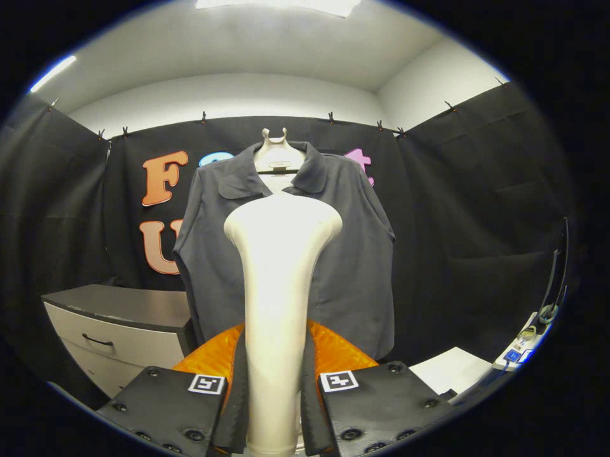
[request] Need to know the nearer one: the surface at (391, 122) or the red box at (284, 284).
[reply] not visible
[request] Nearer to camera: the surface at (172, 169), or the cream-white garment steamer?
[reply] cream-white garment steamer
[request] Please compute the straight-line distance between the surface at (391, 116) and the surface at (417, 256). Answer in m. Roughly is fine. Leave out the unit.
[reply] 1.68
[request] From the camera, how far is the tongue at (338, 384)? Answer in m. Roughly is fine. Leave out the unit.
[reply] not found
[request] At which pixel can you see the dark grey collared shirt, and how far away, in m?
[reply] (358, 254), 0.42 m
